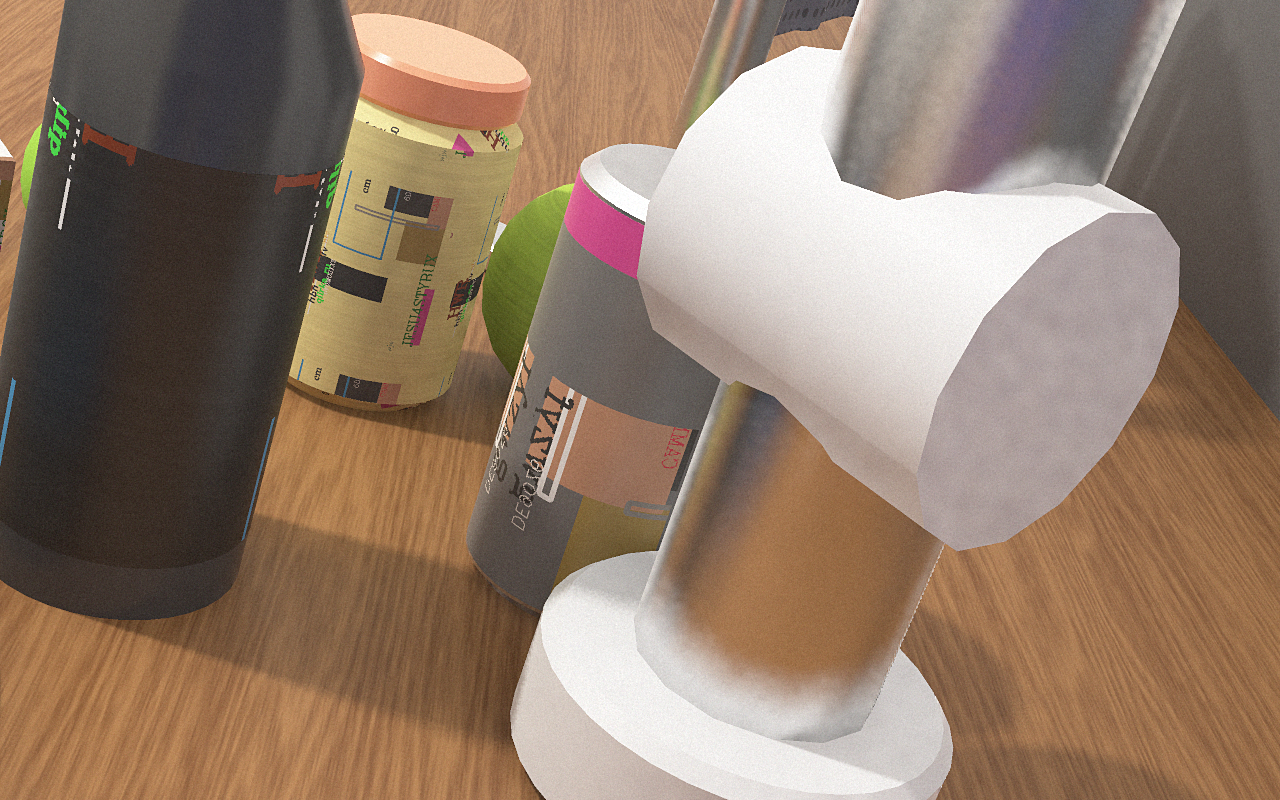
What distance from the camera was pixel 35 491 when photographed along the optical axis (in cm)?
41.8

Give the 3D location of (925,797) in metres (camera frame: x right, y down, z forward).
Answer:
(0.066, 0.091, 0.411)

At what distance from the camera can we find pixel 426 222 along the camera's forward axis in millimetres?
537

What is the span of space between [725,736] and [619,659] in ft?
0.10

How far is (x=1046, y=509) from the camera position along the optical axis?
1.297 ft

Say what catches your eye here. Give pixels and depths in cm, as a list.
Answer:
- jar (410,215): 53.5 cm

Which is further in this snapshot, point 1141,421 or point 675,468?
point 1141,421

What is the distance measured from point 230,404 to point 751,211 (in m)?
0.13

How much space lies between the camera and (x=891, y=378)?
0.35 m

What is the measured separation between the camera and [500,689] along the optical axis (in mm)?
454

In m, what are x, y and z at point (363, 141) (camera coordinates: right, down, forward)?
(-0.081, -0.076, 0.527)

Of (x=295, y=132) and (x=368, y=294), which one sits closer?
(x=295, y=132)

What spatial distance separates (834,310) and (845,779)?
112 millimetres

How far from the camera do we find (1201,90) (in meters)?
1.04

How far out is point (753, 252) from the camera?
0.37 m

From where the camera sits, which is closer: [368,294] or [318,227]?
[318,227]

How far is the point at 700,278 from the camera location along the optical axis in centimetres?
38.5

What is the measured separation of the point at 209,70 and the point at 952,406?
168mm
